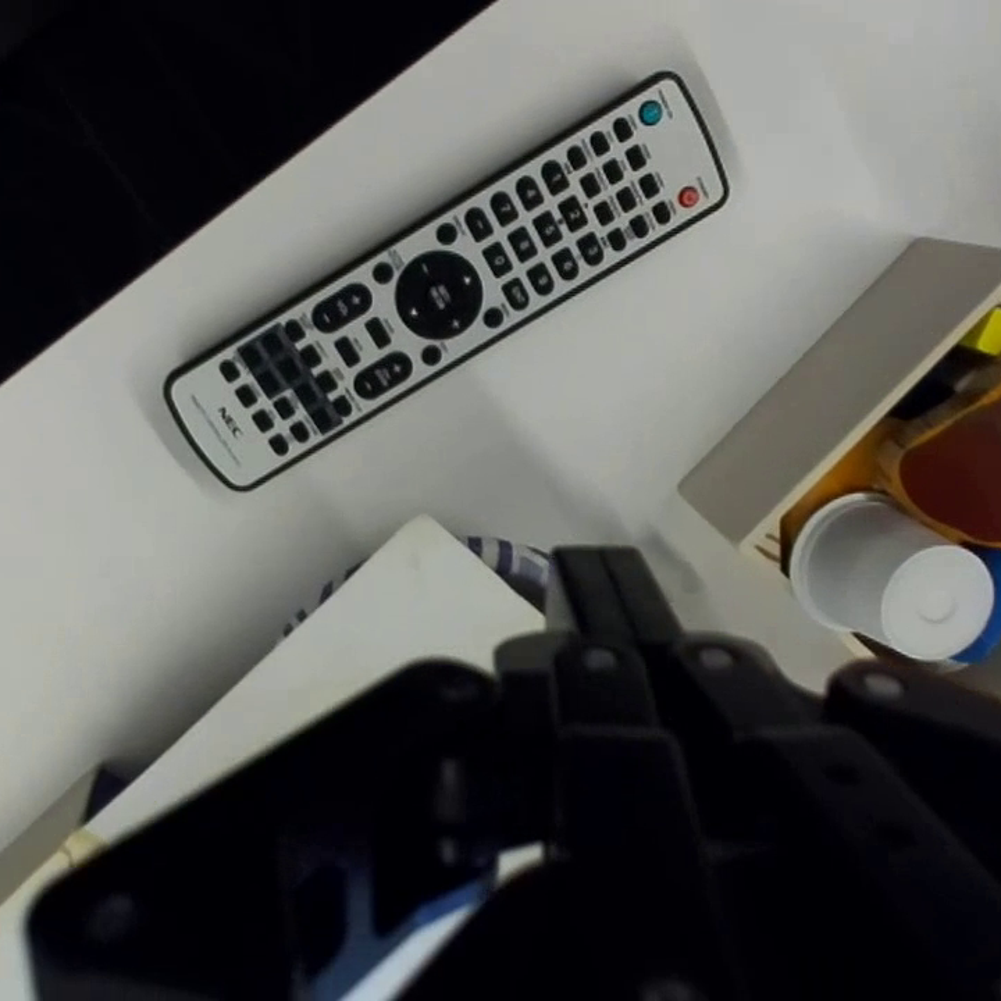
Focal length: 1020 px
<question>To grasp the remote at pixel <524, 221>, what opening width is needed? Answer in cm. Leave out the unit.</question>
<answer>4.7</answer>
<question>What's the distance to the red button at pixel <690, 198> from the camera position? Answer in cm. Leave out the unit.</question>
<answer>34.8</answer>
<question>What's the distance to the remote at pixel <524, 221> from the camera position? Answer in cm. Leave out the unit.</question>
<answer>34.6</answer>
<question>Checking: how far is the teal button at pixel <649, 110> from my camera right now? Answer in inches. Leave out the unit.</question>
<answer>13.3</answer>
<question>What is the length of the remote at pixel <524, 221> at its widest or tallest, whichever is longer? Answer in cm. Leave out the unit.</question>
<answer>20.7</answer>
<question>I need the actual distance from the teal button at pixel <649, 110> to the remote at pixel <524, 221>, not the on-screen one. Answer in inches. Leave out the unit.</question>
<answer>2.1</answer>
